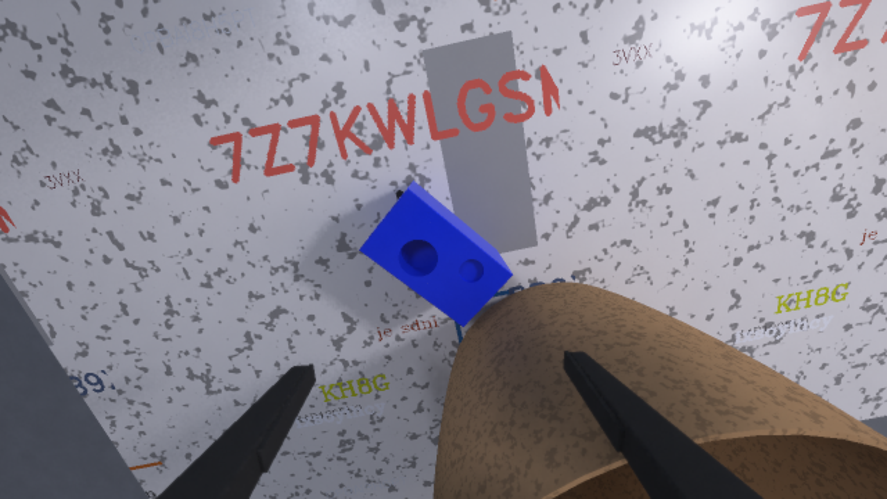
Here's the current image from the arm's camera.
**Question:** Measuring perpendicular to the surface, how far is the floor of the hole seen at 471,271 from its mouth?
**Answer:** approx. 0.3 cm

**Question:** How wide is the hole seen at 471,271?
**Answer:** approx. 1.4 cm

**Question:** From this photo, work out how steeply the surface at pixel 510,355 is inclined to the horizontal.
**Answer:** approx. 84 deg

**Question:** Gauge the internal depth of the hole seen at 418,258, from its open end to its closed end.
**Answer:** approx. 1.5 cm

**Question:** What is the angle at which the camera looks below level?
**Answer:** approx. 73 deg

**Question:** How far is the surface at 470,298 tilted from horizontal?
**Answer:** approx. 0 deg

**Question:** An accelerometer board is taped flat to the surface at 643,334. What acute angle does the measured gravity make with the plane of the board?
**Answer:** approx. 5 deg

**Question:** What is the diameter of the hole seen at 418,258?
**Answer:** approx. 2.1 cm

